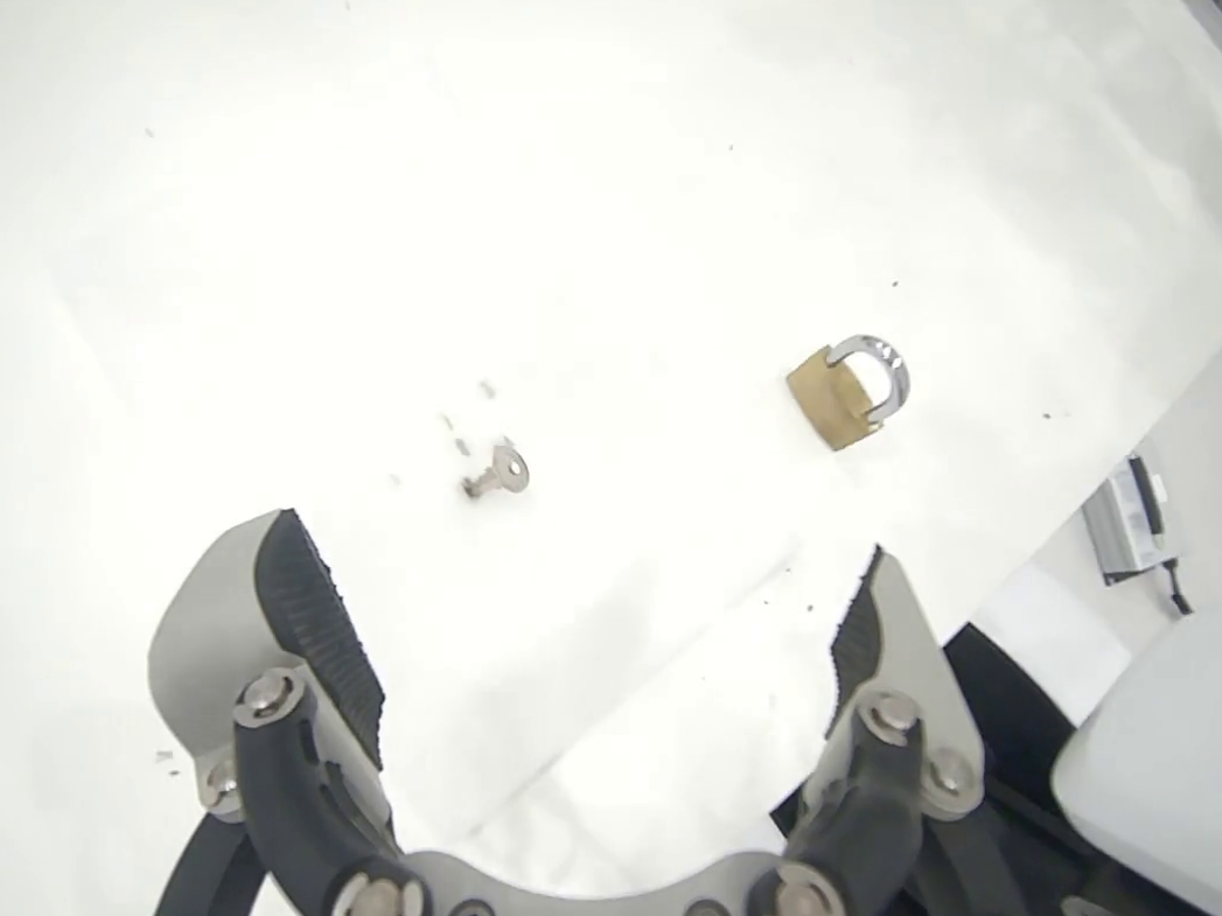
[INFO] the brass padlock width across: 0.049 metres
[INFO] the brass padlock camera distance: 0.254 metres
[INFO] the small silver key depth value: 0.246 metres
